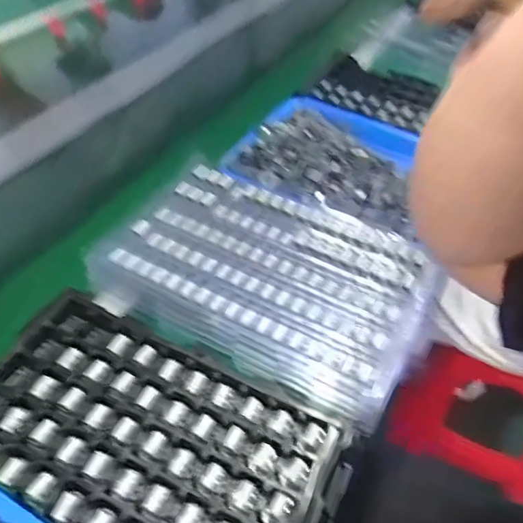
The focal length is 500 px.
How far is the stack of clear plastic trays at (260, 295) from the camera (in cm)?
60.4
